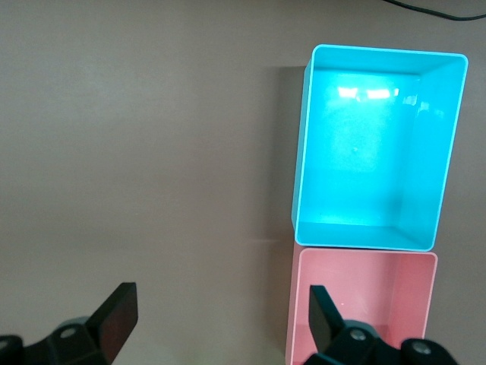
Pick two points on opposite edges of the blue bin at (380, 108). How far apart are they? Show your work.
Physical size ≈ 32.0 cm
Edge pixels: (369, 247), (387, 49)
Size in the image = √((387 − 369)² + (247 − 49)²) = 199 px
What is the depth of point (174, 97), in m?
0.55
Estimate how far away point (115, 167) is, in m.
0.57
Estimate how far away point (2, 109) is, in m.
0.55
